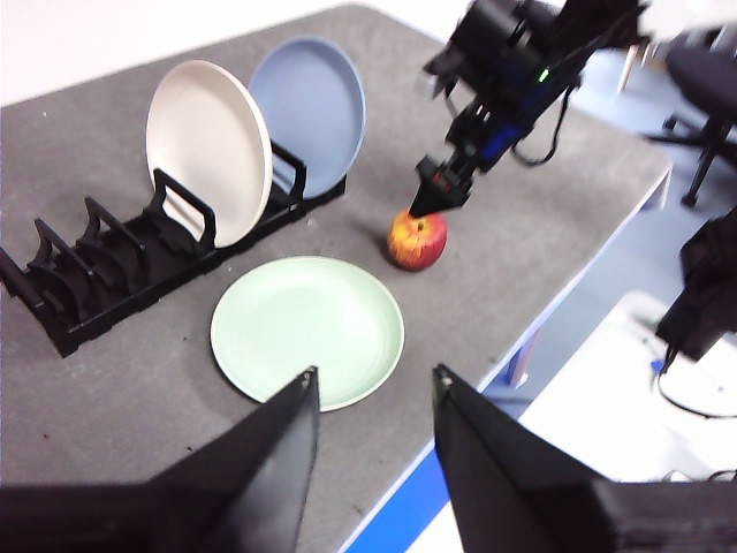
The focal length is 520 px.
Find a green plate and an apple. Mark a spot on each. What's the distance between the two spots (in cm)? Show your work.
Green plate: pixel (295, 313), depth ≈ 57.7 cm
Apple: pixel (416, 241), depth ≈ 61.6 cm
Offset across the image ≈ 16.0 cm
Depth offset = 61.6 - 57.7 = 3.9 cm
Distance = √(offset across the image² + depth offset²) = √(16.0² + 3.9²) = 16.5 cm
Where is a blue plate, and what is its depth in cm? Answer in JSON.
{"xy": [305, 89], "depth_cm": 69.4}
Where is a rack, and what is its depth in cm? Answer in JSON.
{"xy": [81, 288], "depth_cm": 54.5}
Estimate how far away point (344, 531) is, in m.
0.440
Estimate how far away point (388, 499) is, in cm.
47.1
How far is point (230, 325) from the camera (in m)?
0.550
